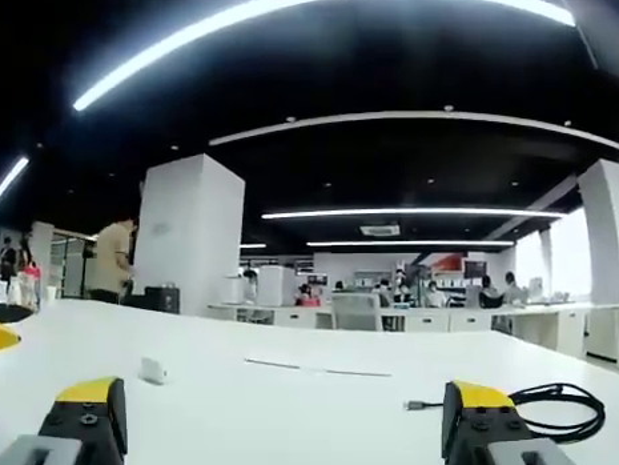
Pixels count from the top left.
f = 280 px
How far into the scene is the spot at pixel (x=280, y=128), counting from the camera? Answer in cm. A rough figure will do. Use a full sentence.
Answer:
The spot at pixel (x=280, y=128) is at a depth of 290 centimetres.
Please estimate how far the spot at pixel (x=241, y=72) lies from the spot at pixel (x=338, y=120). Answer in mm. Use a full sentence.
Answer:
Between the spot at pixel (x=241, y=72) and the spot at pixel (x=338, y=120), the distance is 1100 millimetres.
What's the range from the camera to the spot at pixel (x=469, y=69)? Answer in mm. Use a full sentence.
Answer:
The spot at pixel (x=469, y=69) sits 1928 millimetres from the camera.
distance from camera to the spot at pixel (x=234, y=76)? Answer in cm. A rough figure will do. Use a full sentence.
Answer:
The depth of the spot at pixel (x=234, y=76) is 223 centimetres.
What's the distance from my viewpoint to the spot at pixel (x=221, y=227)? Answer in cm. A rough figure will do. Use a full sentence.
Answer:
The spot at pixel (x=221, y=227) sits 350 centimetres from the camera.
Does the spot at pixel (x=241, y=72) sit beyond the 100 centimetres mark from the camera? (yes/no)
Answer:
Yes.
